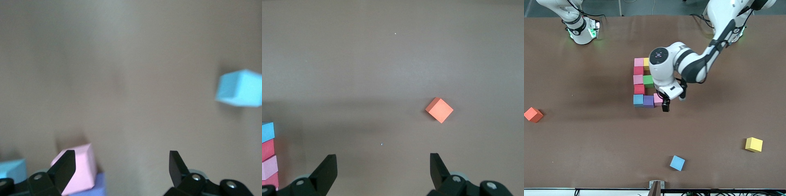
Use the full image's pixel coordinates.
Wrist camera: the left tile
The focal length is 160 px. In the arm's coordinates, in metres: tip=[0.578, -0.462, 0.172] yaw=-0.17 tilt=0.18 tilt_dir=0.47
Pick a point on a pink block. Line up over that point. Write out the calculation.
Pink block: pixel (79, 167)
Going straight down, the gripper lands at: (115, 130)
Error right in the image ≈ -0.064 m
Error up in the image ≈ -0.049 m
Image right, in the arm's axes = (cos(yaw), sin(yaw)) = (cos(-0.17), sin(-0.17)) = (0.986, -0.169)
Image up, in the arm's axes = (-sin(yaw), cos(yaw)) = (0.169, 0.986)
Move = error right × image right + error up × image up = -0.064 × (0.986, -0.169) + (-0.049) × (0.169, 0.986) = (-0.071, -0.037) m
New position = tip + move = (0.578, -0.462) + (-0.071, -0.037) = (0.507, -0.499) m
Length of the move = √((-0.071)² + (-0.037)²) = 0.080 m
Lined up before the move (within 0.02 m)? 0.080 ≥ 0.02, so no
